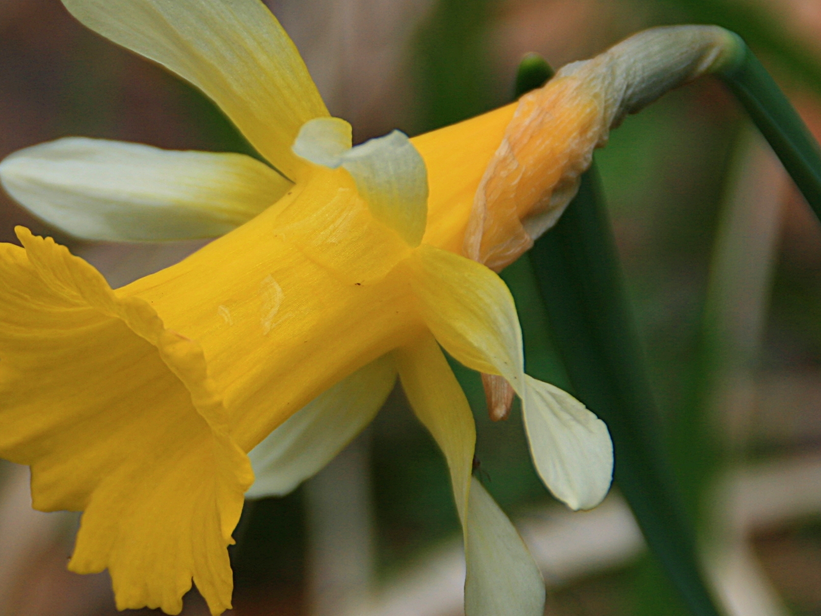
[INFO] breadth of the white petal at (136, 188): 0.8 cm
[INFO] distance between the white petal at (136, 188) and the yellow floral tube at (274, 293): 2.0 cm
